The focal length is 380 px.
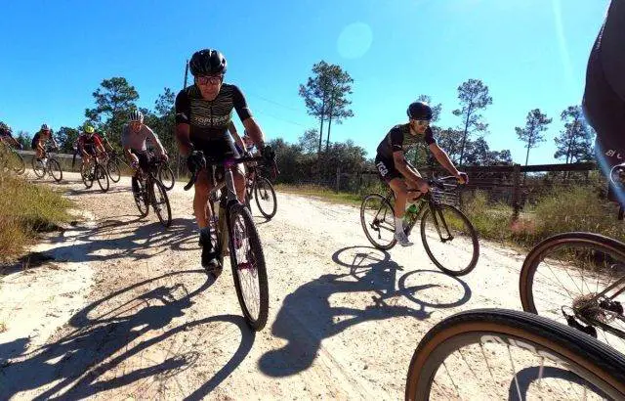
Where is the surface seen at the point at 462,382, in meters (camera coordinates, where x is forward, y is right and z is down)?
(2.32, 0.92, 1.11)

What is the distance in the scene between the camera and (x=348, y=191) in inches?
974

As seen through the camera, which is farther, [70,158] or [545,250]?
[70,158]

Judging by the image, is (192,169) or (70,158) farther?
(70,158)

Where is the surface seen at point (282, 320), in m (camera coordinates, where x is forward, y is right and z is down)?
(3.19, -0.25, 1.00)

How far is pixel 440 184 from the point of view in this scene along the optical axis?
4.84 metres

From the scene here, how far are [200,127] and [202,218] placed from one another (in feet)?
3.39

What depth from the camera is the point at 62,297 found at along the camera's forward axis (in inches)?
133

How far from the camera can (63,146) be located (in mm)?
69500

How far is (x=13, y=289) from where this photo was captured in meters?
3.37

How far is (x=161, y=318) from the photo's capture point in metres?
3.10

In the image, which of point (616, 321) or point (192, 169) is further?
point (192, 169)

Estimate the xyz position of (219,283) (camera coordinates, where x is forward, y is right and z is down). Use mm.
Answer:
(3910, -959, 849)

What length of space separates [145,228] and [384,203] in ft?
13.4

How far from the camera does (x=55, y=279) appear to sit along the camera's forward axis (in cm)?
378

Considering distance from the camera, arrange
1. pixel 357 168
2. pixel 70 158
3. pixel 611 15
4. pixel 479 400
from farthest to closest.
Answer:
1. pixel 357 168
2. pixel 70 158
3. pixel 479 400
4. pixel 611 15

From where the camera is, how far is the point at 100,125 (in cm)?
5325

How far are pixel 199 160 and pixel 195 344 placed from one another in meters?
1.39

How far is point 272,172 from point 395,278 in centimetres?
195

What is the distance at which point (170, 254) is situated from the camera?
16.0 ft

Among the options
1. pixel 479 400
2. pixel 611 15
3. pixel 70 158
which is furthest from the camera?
pixel 70 158

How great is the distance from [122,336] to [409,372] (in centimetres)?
217

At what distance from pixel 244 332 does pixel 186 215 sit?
5.15 meters
